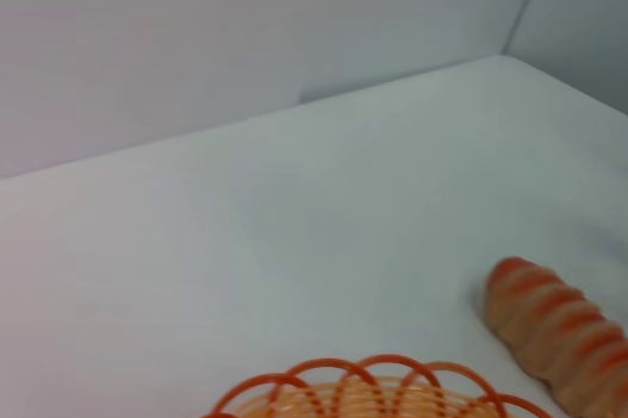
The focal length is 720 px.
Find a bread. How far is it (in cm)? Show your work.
Pixel: (599, 373)
Opposite edges: (554, 395), (620, 327)
Apparent size = √((620 - 554)² + (395 - 327)²) = 95 px
Actual size ≈ 5.0 cm
Distance = focal length · actual size / apparent size = 720 · 5.0 / 95 = 37.9 cm
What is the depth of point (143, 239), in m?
0.390
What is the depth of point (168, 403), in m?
0.309
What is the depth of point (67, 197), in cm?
40.0
